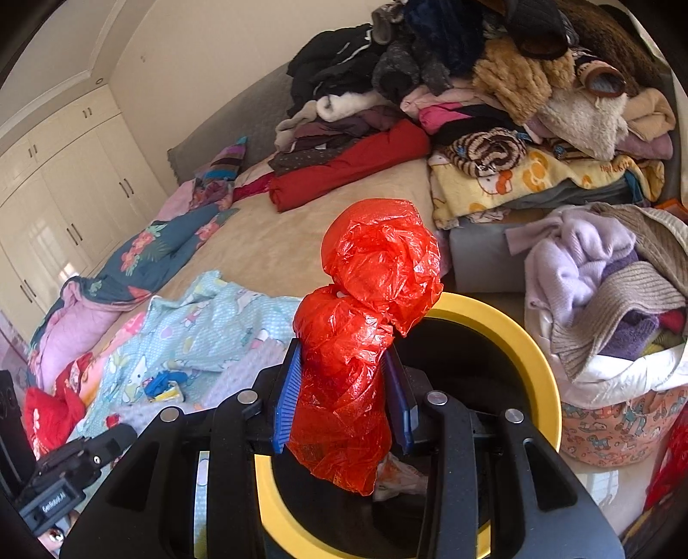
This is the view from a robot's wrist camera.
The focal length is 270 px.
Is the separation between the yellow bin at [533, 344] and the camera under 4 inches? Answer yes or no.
no
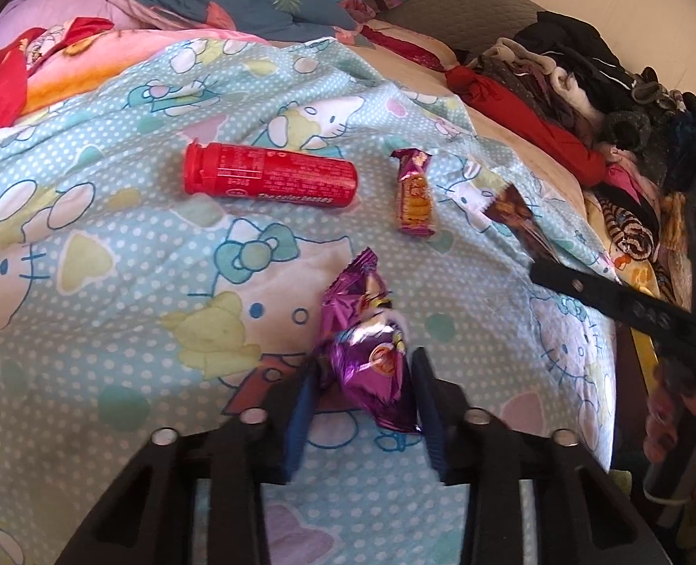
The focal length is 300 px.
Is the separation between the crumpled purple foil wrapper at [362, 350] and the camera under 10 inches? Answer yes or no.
yes
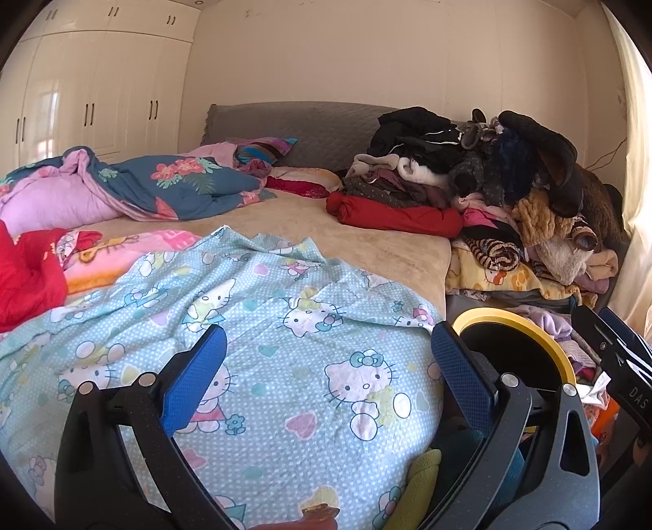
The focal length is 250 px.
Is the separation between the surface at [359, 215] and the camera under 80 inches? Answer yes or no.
yes
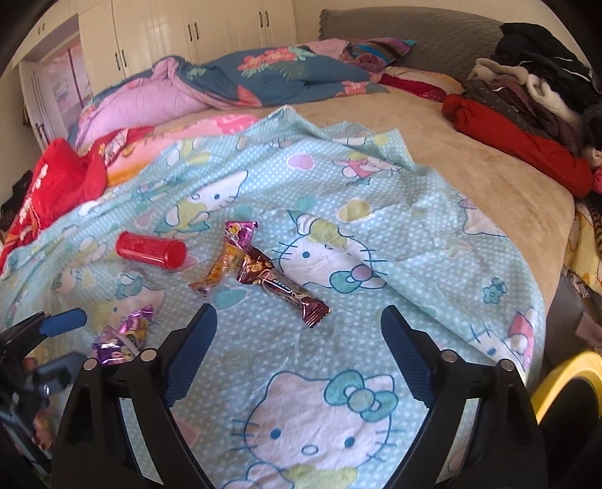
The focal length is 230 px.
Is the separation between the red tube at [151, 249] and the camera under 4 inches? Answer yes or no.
no
